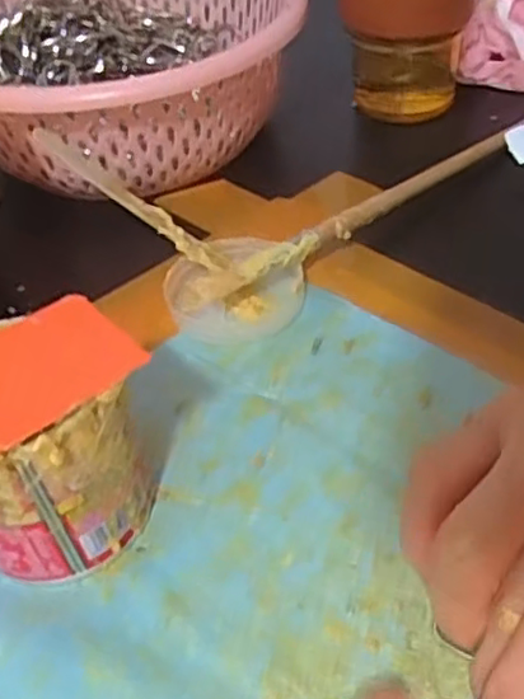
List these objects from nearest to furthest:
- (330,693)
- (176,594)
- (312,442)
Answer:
(330,693), (176,594), (312,442)

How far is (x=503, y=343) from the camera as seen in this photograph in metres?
0.343

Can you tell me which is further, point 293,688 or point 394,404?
point 394,404

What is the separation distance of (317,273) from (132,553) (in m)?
0.175

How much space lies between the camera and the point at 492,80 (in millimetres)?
519

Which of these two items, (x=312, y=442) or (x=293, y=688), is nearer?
(x=293, y=688)

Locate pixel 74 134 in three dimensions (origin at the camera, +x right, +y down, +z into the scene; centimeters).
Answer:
(-9.5, -11.1, 41.8)

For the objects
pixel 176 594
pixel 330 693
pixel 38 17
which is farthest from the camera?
pixel 38 17

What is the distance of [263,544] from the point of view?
0.939 feet

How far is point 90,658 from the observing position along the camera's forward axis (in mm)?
261

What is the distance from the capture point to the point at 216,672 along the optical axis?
25.2cm

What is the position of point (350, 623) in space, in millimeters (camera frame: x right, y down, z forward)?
(30, 93, 259)

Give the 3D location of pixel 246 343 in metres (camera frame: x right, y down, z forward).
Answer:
(-0.007, -0.002, 0.364)

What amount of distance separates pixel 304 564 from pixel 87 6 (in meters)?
0.423

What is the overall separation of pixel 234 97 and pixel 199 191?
5.6 centimetres

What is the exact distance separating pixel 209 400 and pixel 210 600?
9.5cm

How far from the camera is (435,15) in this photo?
1.566 ft

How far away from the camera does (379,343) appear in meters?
0.354

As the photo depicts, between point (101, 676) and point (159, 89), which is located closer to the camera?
point (101, 676)

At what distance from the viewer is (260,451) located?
12.51 inches

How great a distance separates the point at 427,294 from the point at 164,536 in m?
0.172

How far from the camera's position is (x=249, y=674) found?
0.250 metres

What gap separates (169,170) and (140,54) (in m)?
0.134
